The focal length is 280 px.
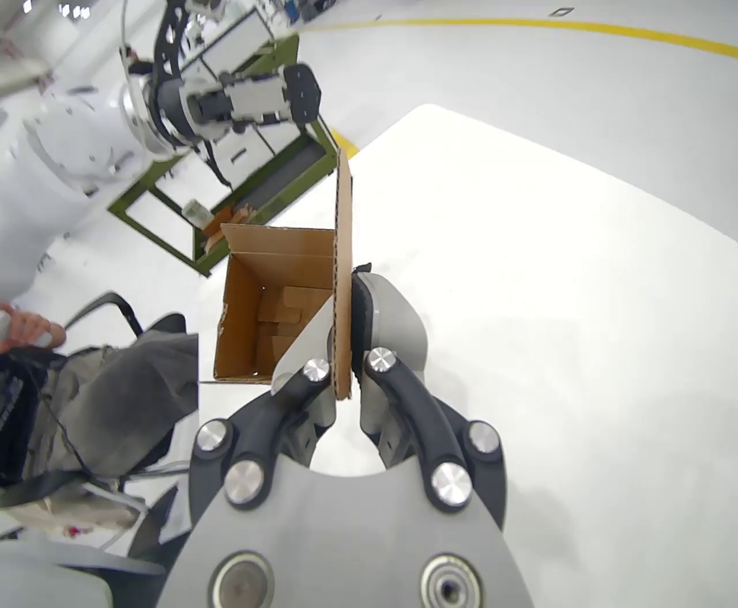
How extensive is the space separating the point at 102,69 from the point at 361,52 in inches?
175.41

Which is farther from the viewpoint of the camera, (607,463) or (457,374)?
(457,374)

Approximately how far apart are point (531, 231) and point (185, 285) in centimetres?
218.3

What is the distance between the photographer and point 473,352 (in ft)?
0.843

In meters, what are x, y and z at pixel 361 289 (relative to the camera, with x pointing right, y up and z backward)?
(-0.001, 0.001, -0.107)

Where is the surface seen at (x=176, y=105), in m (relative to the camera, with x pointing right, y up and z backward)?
(-0.169, 0.170, -0.234)

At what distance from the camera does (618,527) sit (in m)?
0.154

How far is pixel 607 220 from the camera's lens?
254mm

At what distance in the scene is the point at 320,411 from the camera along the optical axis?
82mm

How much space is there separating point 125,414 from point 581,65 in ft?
7.233

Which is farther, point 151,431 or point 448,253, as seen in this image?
point 151,431

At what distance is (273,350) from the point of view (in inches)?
7.67

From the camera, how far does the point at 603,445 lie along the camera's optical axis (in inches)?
7.09

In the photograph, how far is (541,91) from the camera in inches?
49.45

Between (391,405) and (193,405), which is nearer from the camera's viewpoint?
(391,405)

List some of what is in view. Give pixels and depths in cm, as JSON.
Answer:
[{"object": "green metal rack", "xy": [162, 241], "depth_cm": 87.6}]

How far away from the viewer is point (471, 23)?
6.188 ft

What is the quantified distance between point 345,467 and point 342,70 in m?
3.179
